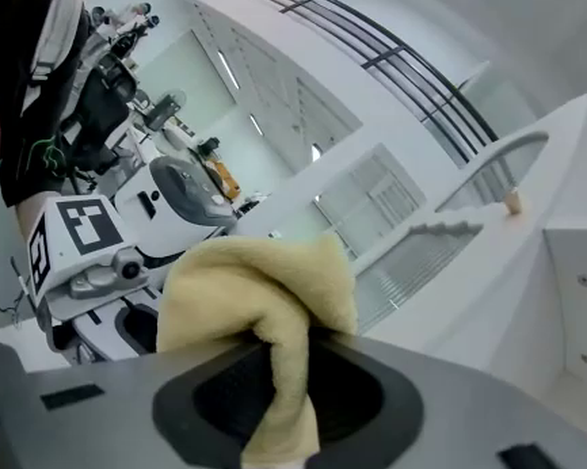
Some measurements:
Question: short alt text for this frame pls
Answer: Yellow cloth at the gripper, white robot behind

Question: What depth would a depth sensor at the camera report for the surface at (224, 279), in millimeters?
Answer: around 90 mm

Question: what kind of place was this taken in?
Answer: It's a bright indoor space with white walls and an upper level with a dark railing, possibly a lab.

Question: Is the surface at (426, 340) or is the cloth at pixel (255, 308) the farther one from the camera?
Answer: the surface at (426, 340)

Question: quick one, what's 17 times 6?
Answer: 102

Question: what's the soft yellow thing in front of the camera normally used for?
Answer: It looks like a cloth or small towel, normally used for wiping or drying things.

